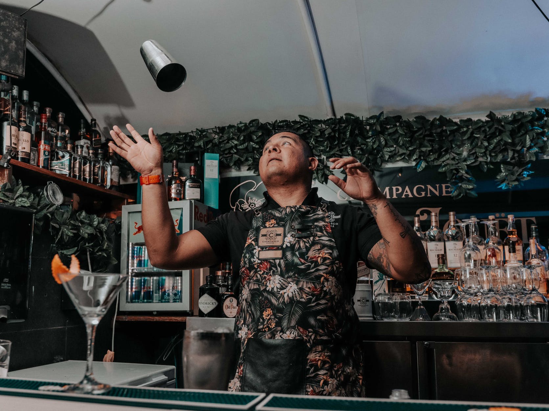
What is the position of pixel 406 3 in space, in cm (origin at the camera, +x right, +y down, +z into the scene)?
(81, -124, 295)

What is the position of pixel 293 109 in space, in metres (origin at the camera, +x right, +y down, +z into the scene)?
(0.15, -0.77, 3.83)

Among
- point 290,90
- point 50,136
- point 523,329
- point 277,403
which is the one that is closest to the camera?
point 277,403

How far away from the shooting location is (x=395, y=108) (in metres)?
3.66

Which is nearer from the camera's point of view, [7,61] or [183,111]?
[7,61]

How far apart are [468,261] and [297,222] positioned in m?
1.25

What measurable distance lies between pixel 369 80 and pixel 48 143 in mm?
2241

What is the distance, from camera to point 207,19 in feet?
10.5

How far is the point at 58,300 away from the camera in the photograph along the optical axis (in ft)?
9.85

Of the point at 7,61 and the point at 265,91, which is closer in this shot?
the point at 7,61

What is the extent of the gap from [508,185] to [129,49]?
9.56 ft

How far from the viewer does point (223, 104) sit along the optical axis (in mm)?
3853

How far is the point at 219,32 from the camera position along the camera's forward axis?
3.31 meters

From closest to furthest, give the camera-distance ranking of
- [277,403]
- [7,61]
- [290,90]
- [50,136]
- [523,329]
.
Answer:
[277,403] < [523,329] < [7,61] < [50,136] < [290,90]

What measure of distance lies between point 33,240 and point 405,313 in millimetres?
2156

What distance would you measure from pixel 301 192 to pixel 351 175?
49 centimetres

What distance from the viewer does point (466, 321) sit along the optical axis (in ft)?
7.31

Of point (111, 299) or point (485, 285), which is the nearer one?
point (111, 299)

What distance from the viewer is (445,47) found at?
320cm

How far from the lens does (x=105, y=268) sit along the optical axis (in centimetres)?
335

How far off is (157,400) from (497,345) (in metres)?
1.90

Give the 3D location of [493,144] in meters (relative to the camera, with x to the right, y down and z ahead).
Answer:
(1.58, -0.44, 3.50)

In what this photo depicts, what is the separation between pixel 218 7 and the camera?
3.12 meters
